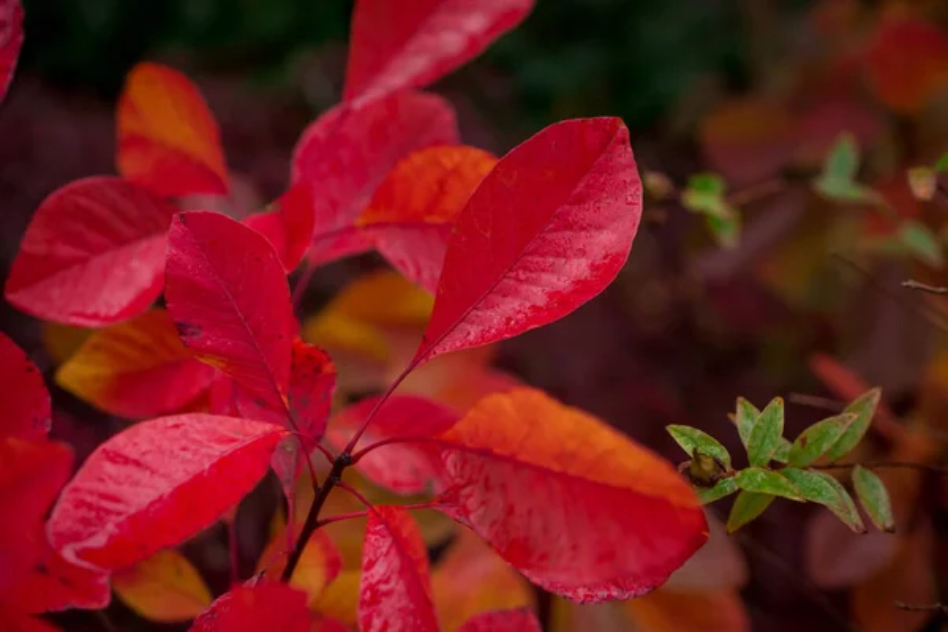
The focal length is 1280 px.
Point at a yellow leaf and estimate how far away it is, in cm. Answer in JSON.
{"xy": [163, 588], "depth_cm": 31.3}
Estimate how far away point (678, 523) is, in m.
0.241
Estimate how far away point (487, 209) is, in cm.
24.8
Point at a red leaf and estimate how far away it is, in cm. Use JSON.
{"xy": [569, 496], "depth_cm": 25.0}
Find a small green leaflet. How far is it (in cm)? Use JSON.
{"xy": [827, 495], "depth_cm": 24.6}
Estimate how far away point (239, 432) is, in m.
0.253
